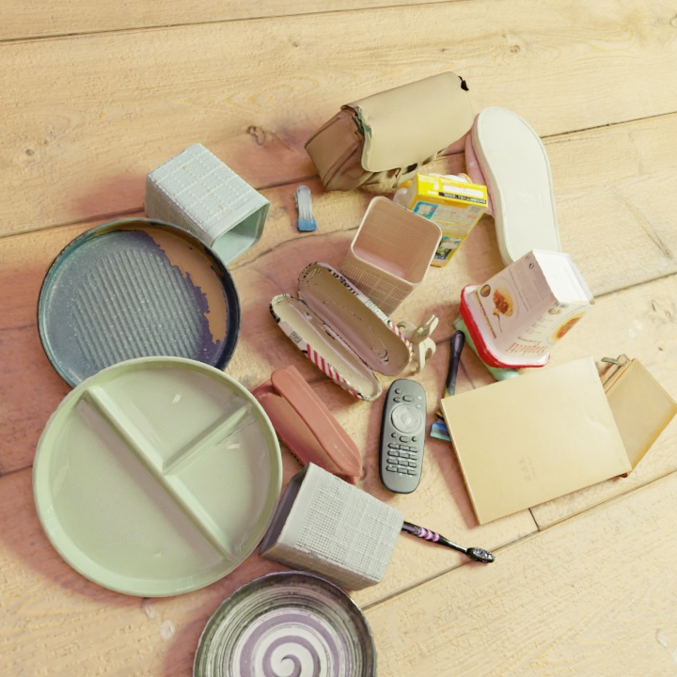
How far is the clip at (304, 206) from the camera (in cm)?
105.2
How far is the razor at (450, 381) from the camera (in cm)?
102.1
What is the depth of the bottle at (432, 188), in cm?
109.5
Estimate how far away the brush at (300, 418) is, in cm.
91.6
